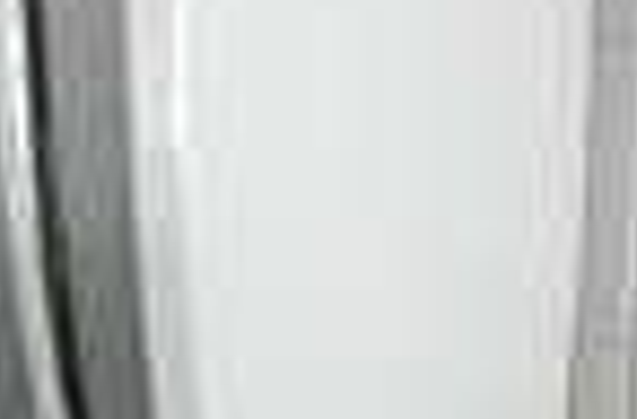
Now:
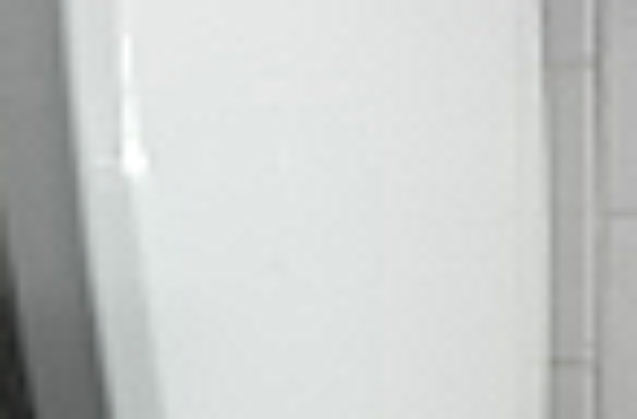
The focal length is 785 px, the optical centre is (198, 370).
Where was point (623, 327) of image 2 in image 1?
out of view
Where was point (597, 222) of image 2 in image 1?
out of view
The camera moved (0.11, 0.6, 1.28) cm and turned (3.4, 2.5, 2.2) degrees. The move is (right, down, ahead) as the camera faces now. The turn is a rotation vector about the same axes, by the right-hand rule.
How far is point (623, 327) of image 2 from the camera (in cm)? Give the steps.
Same point in image 1: out of view, so can't triangulate
Depth by eye: about 45.0 cm
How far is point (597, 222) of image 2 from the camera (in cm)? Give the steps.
Same point in image 1: out of view, so can't triangulate
Depth by eye: about 45.0 cm
